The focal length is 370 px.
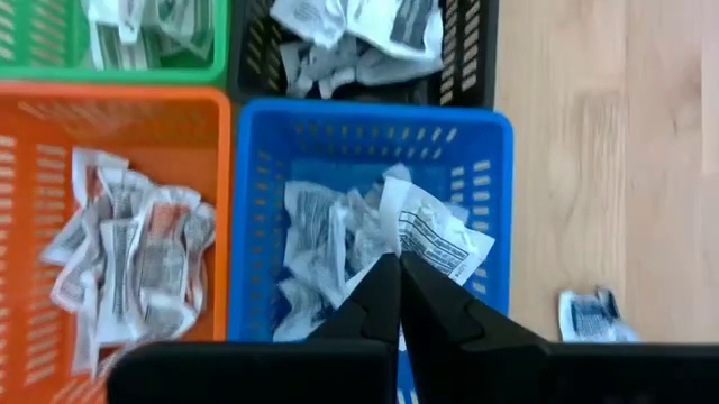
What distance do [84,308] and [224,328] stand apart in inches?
3.34

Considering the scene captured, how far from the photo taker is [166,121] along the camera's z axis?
166 millimetres

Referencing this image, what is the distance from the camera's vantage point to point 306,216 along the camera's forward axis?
19.5cm

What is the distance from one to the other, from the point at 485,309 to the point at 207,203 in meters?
0.164

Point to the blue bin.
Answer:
[372,146]

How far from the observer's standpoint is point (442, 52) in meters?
0.194

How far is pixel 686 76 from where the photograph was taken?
8.63 inches

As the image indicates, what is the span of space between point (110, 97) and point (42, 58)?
0.239ft

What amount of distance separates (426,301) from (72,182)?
0.668ft

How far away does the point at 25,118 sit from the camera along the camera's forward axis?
0.161 metres

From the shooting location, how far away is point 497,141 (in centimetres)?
15.5

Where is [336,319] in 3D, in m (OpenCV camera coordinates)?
(-0.004, 0.021, 0.065)

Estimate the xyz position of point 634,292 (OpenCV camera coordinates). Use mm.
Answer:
(160, 52, 210)

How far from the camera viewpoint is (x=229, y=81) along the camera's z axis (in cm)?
14.9

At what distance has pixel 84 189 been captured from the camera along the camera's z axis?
18.2 cm
